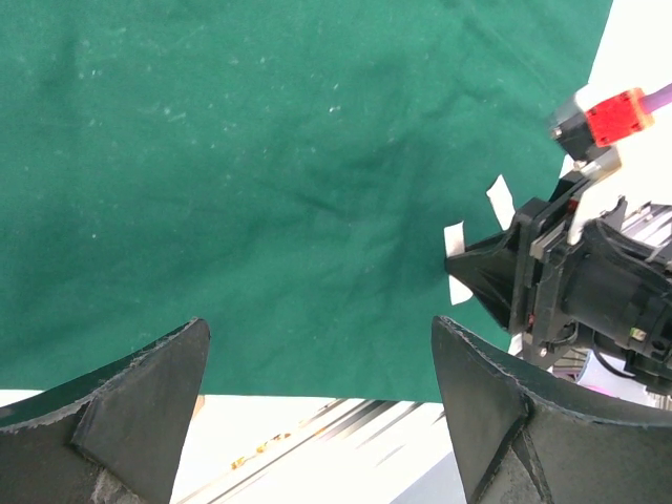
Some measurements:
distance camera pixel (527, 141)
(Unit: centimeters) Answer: 37.0 cm
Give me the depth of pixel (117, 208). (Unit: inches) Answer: 7.6 in
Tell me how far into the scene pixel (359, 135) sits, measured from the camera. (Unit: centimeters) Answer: 26.5 cm
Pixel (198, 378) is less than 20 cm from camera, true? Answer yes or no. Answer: yes
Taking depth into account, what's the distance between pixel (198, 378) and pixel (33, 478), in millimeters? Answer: 76 mm
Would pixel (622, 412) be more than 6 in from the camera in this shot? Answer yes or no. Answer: no
